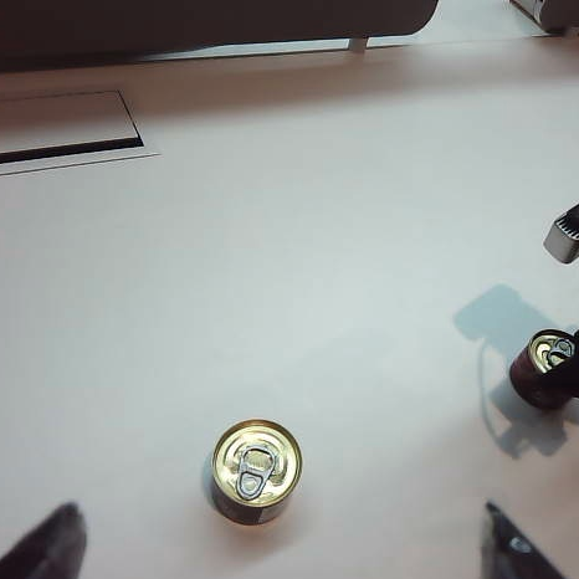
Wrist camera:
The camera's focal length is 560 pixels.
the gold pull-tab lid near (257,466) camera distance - 0.34 meters
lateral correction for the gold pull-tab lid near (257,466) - left
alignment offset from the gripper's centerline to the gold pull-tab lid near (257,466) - 0.04 meters to the left, 0.17 meters down
